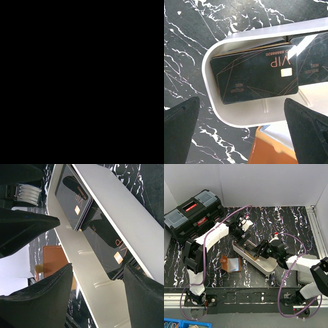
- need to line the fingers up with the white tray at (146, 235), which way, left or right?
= right
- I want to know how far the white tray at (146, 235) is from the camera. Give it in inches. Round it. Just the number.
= 6
